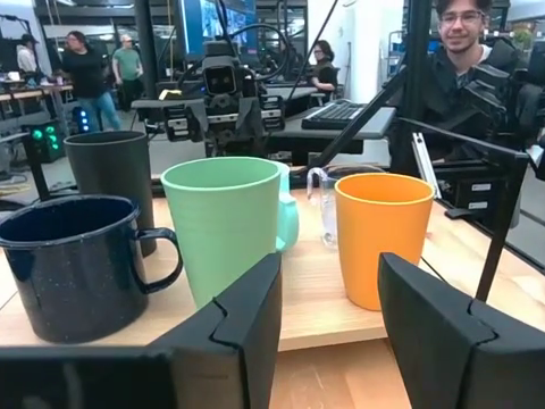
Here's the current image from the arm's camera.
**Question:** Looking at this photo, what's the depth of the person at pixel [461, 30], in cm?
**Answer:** 145.2 cm

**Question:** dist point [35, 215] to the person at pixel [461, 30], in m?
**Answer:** 1.661 m

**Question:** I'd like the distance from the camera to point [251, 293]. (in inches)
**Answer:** 3.1 in

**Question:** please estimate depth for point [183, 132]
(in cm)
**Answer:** 56.0 cm

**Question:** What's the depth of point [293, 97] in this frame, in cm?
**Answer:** 128.6 cm

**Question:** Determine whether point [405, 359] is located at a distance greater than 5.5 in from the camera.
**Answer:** no

